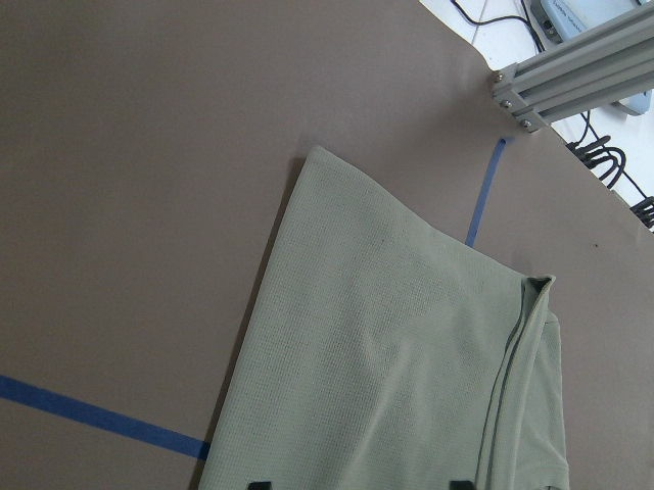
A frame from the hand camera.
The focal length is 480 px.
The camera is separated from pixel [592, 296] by 20.7 inches.
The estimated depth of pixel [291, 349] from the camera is 12.7 inches.
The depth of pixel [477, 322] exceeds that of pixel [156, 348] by 5.7 inches.
